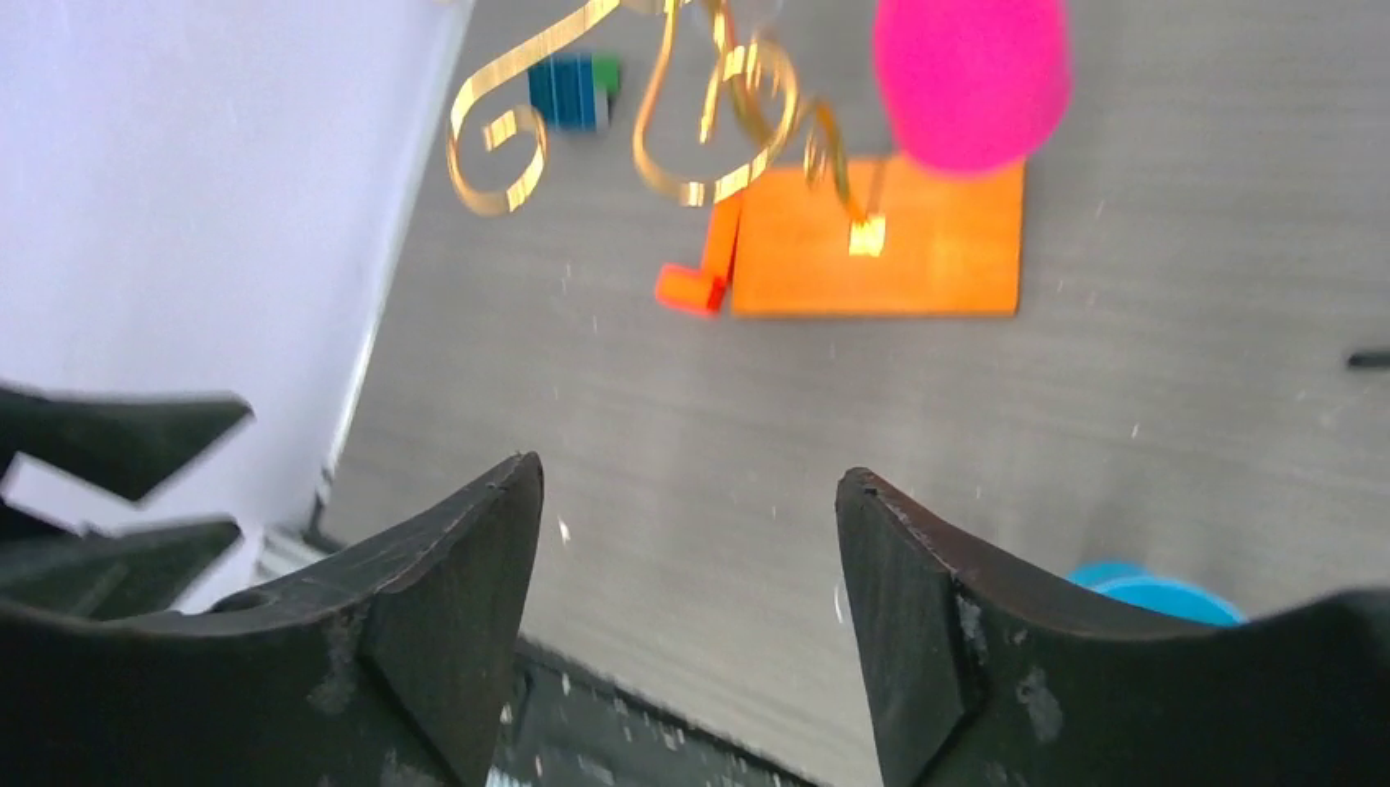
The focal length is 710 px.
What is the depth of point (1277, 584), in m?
0.405
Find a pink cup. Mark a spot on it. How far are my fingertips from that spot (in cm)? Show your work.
Where the fingertips would meet: at (684, 476), depth ≈ 14.9 cm
Pink cup: at (972, 64), depth ≈ 28.2 cm
Ahead = object depth - fingertip depth = 28.2 - 14.9 = 13.3 cm
Right of the fingertips ≈ 11.3 cm
Down from the fingertips ≈ -15.0 cm
Total distance = sqrt(ahead^2 + right^2 + down^2) = sqrt(13.3^2 + 11.3^2 + (-15.0)^2) = 23.0 cm
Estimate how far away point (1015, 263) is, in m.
0.478
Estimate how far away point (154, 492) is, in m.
0.348
